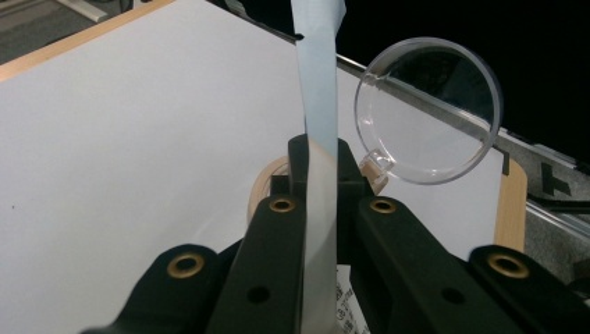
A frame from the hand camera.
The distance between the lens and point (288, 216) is 2.9 inches.
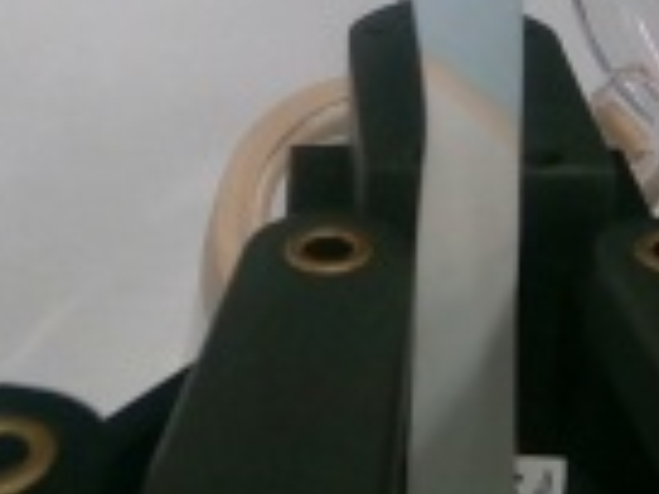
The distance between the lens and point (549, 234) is 3.4 inches.
